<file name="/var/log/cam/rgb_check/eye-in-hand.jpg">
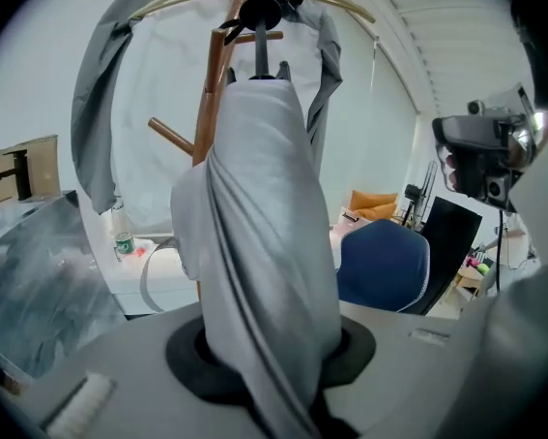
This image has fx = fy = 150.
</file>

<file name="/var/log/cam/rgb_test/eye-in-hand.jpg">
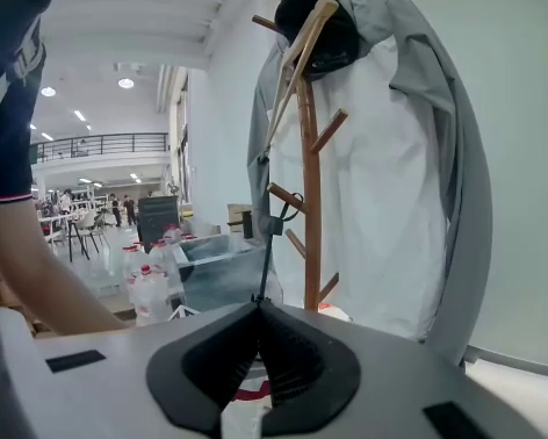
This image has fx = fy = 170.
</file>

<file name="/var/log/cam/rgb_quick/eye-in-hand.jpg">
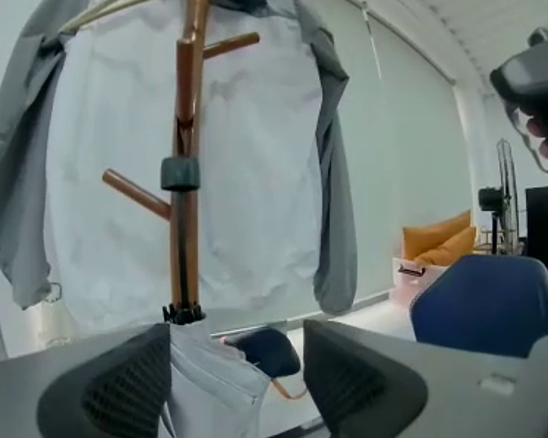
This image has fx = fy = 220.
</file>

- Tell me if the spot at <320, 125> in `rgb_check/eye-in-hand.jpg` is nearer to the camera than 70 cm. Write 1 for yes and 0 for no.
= 1
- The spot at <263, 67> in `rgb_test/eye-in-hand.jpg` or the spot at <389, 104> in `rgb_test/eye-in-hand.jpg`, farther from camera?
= spot at <263, 67> in `rgb_test/eye-in-hand.jpg`
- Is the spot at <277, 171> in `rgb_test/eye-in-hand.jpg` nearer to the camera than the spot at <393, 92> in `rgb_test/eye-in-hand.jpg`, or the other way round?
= spot at <393, 92> in `rgb_test/eye-in-hand.jpg`
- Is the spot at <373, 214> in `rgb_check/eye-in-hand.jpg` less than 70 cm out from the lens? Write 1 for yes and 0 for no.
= 0
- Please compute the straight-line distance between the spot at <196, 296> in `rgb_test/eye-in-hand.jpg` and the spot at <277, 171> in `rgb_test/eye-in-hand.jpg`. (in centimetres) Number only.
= 60.0
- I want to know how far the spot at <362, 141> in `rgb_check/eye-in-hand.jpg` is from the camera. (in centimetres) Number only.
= 114.9
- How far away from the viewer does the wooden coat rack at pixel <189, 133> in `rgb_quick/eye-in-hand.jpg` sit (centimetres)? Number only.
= 22.6
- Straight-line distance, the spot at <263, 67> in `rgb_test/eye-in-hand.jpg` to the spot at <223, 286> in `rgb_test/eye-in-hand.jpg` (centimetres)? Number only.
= 84.6
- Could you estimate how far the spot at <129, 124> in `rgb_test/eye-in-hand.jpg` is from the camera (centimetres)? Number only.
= 436.8
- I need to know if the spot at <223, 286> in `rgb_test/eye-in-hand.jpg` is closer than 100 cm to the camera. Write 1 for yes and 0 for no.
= 1
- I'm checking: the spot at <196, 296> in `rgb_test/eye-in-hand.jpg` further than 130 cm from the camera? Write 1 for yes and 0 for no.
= 0
